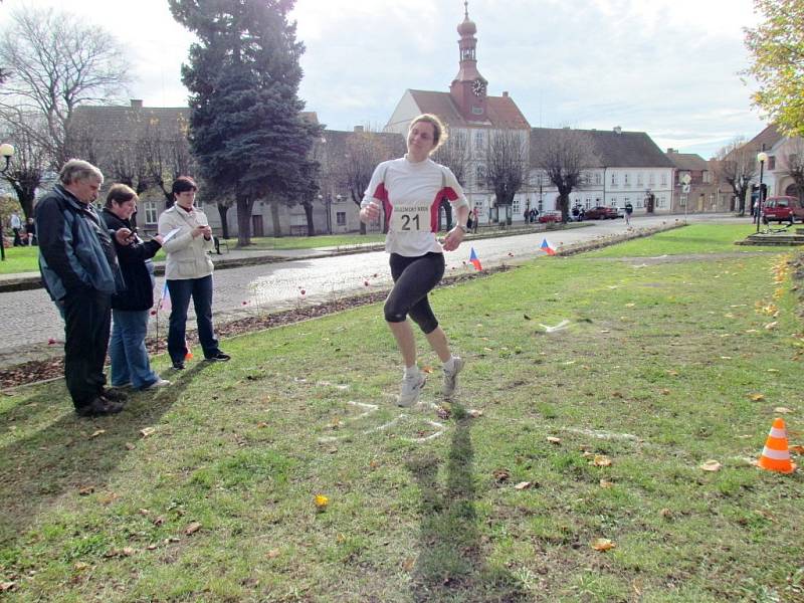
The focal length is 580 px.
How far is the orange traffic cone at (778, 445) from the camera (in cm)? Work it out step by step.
Endpoints: (777, 417), (777, 472)
Physical span ~ 29.9 cm
Span in pixels = 472 - 417 = 55 px
Depth = focal length * physical span / span in pixels = 580 * 29.9 / 55 = 315.3 cm
